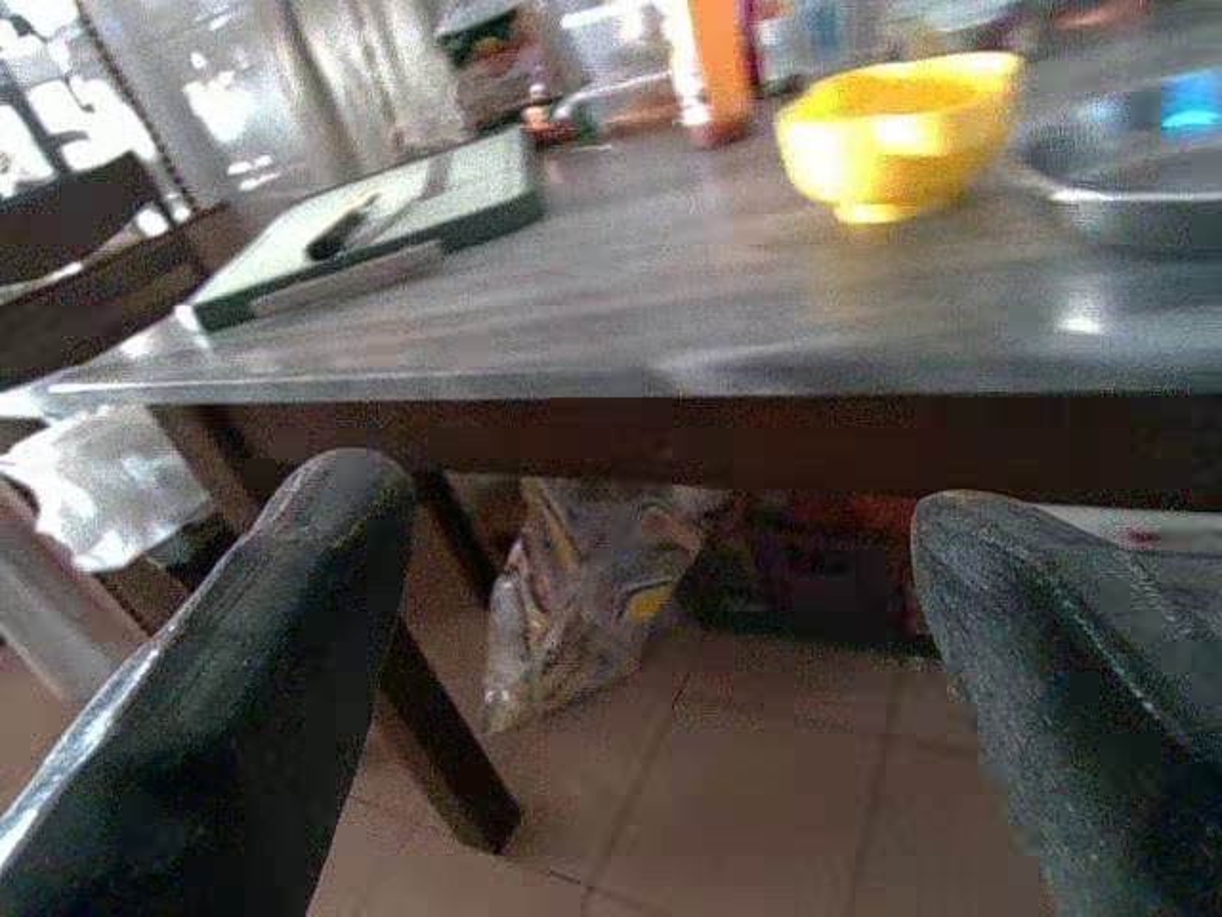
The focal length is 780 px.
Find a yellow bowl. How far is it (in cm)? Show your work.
Position in the image: (884, 142)
Edge pixels: (784, 157), (1009, 125)
Size in the image = √((1009 - 784)² + (157 - 125)²) = 227 px
Real size ≈ 9.8 cm
Distance from the camera = focal length × real size / size in the image = 780 × 9.8 / 227 = 33.7 cm
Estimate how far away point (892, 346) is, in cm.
27.7
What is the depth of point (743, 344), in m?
0.31
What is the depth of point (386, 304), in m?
0.51
